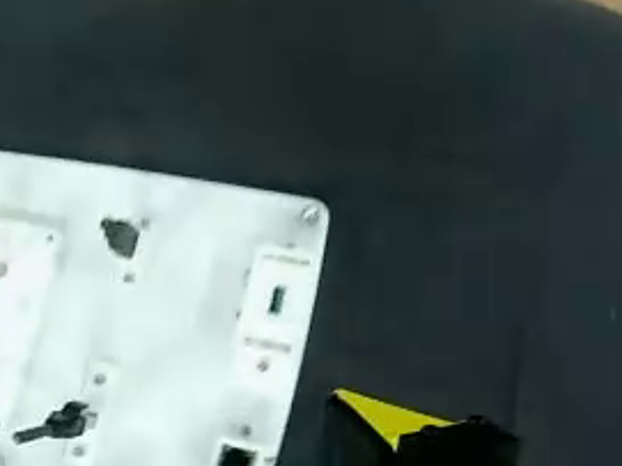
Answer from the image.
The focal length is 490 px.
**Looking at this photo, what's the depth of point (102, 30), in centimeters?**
29.7 cm

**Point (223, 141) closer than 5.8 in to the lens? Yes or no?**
No

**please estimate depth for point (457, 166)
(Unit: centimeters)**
27.0 cm

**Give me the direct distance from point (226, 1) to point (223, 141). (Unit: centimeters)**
11.4 cm

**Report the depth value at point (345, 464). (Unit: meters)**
0.100 m

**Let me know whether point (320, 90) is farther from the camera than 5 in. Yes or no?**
Yes

